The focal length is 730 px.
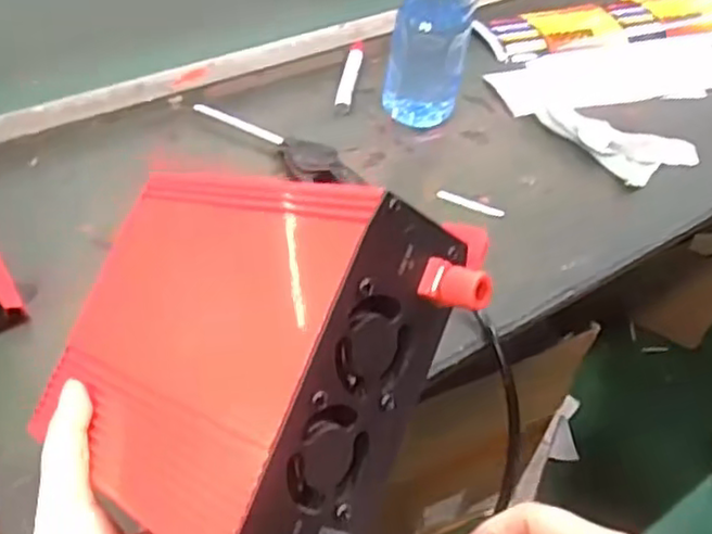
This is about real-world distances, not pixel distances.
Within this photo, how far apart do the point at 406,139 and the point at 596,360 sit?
2.759 feet

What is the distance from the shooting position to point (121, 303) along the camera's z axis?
1.153 feet

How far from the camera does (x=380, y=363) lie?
26.7cm

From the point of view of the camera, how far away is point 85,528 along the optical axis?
0.28 m

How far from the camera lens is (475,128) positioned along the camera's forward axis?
71.3 cm

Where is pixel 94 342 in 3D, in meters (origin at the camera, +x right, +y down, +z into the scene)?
(-0.125, 0.036, 0.348)

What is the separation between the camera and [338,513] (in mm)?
259

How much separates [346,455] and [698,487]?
1193 mm

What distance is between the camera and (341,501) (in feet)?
0.86

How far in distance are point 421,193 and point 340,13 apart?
0.66 metres

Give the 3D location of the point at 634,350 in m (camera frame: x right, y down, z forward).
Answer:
(0.534, 0.159, 1.416)

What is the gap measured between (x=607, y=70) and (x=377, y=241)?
0.64 meters

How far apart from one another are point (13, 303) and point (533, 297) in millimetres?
383

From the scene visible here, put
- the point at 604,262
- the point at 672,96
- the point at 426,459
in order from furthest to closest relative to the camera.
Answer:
the point at 426,459 → the point at 672,96 → the point at 604,262

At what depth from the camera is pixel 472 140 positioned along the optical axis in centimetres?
70.2

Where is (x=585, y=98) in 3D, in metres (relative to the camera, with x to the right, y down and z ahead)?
(0.239, -0.175, 0.766)

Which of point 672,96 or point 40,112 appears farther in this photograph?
point 672,96

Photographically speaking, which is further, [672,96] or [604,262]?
[672,96]

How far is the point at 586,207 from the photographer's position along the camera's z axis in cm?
64.8

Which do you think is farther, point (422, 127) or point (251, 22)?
point (251, 22)

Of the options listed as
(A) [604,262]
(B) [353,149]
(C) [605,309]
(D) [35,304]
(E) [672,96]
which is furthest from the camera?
(C) [605,309]

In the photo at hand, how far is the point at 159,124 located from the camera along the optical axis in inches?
26.39

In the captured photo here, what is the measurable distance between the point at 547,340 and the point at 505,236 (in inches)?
15.44
